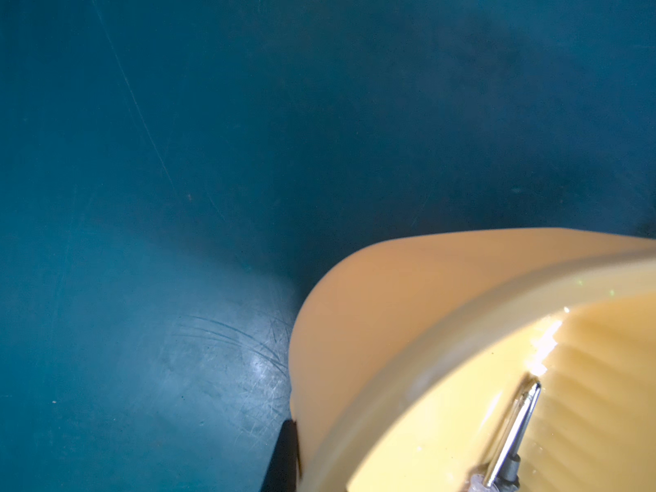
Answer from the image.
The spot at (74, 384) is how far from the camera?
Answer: 5.4 in
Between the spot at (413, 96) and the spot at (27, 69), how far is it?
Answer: 6.8 in
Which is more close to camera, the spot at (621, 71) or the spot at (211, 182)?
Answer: The spot at (211, 182)
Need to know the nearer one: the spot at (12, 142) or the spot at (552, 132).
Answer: The spot at (12, 142)
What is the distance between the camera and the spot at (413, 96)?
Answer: 5.4 in
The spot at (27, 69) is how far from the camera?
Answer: 4.3 in
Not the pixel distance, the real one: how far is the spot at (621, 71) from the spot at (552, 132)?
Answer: 1.6 in
